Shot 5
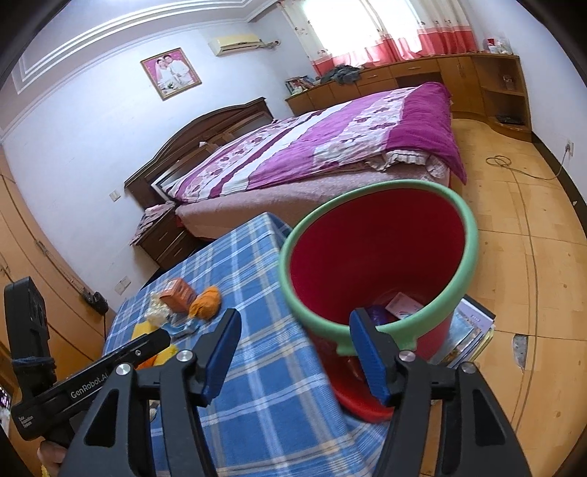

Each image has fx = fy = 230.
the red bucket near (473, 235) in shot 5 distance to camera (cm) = 16.9
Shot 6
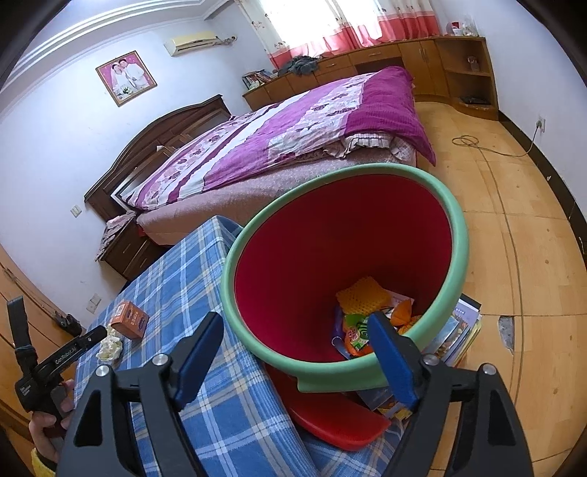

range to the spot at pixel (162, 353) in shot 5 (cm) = 28.8
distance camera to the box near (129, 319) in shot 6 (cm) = 27.4
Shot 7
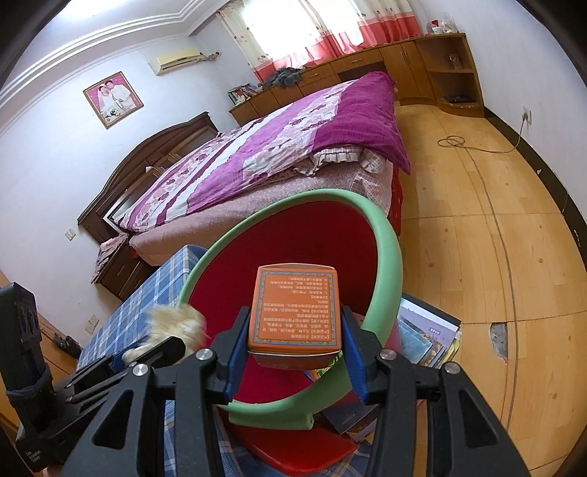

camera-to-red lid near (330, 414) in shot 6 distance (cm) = 21.3
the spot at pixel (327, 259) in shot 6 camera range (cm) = 36.4
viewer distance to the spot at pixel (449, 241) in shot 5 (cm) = 26.0
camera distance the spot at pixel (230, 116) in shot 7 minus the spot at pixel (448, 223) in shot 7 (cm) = 209.8
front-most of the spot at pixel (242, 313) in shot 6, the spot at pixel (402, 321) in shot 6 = spot at pixel (242, 313) in shot 6
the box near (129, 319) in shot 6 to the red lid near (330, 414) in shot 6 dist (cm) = 31.8
